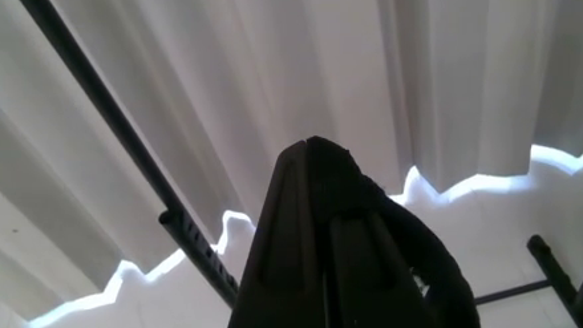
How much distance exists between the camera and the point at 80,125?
0.997 metres

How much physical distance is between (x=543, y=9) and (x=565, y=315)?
2.405 ft

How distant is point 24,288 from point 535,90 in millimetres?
1608

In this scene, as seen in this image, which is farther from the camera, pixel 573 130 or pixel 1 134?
pixel 573 130

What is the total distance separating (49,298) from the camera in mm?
1375

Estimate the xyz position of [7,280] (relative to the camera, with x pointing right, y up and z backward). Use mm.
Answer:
(-895, -369, -1314)

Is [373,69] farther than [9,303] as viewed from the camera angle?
No

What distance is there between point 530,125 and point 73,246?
136.2 cm

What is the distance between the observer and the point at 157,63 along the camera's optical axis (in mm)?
925

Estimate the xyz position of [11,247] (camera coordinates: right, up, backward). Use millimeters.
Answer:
(-814, -244, -1214)

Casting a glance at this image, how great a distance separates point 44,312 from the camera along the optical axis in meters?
1.375

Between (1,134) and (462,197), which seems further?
(462,197)

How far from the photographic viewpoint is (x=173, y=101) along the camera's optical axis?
996 millimetres

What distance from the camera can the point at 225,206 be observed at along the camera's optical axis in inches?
49.72

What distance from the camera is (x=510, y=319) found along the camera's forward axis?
1.102 m

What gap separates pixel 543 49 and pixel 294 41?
616mm

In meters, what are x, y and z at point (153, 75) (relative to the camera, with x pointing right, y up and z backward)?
(-0.306, 0.197, -0.947)

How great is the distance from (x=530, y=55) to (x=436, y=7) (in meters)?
0.302

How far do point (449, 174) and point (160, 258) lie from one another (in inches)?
37.28

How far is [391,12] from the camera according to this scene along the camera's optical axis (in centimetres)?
94.3

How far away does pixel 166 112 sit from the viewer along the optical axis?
1.018 meters
